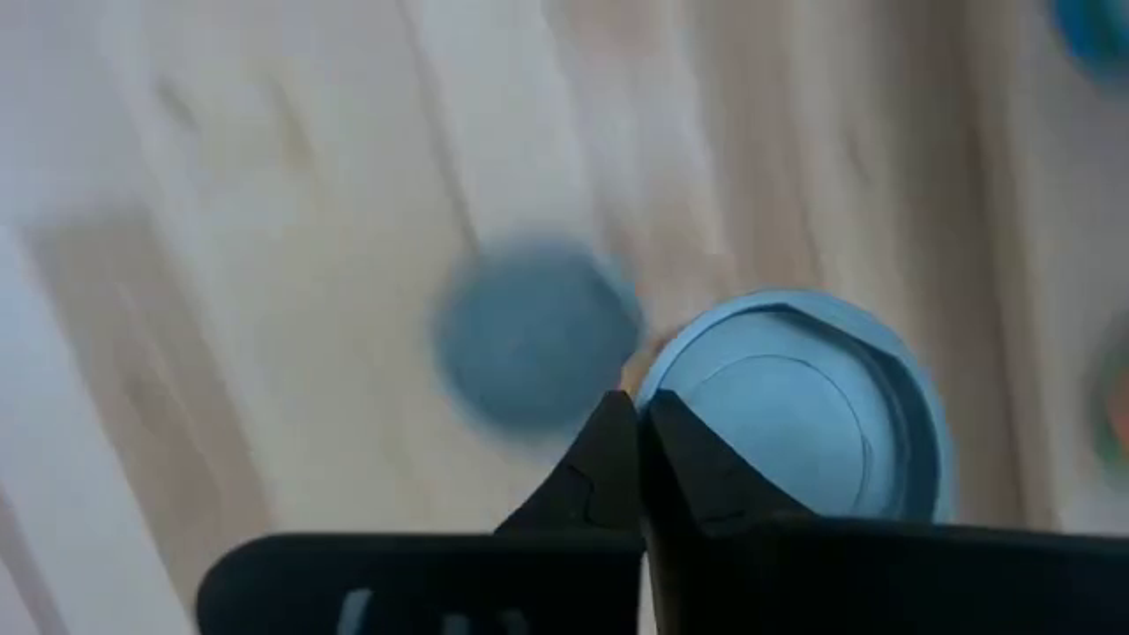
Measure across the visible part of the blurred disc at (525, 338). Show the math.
Real span ≈ 5.9 cm
Opposite edges: (469, 408), (594, 256)
Span in the image = √((594 − 469)² + (408 − 256)²) = 197 px
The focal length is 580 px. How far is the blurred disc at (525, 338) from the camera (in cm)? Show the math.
Depth = focal length × real span / span in the image = 580 × 5.9 / 197 = 17.4 cm
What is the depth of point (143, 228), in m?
0.181
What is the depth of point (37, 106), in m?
0.172
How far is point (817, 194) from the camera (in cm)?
21.2
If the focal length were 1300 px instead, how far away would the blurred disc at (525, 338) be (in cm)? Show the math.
Depth = focal length × real span / span in the image = 1300 × 5.9 / 197 = 38.9 cm
